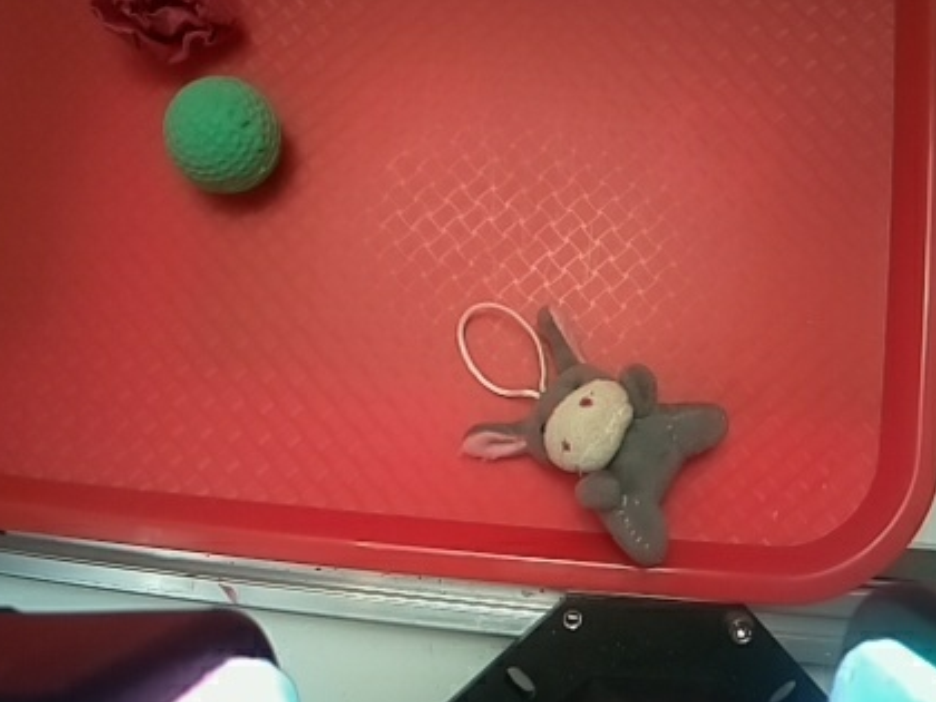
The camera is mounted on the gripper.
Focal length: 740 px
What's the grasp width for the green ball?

I'd say 1.6 inches.

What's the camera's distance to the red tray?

It's 11.4 inches away.

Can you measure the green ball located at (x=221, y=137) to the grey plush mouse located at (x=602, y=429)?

Roughly 6.5 inches.

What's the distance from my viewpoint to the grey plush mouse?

It's roughly 9.5 inches from the lens.

